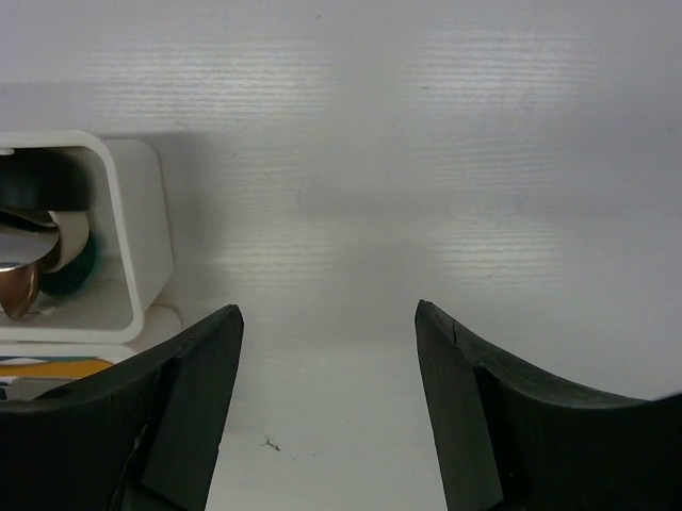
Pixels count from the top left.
Relative to the camera, the spot at column 23, row 93 sits at a depth of 22.2 cm.
The nearer to the camera, of the spot at column 666, row 378 and the spot at column 44, row 265, is the spot at column 44, row 265.
In camera coordinates, the spot at column 328, row 451 has a depth of 29.2 cm.
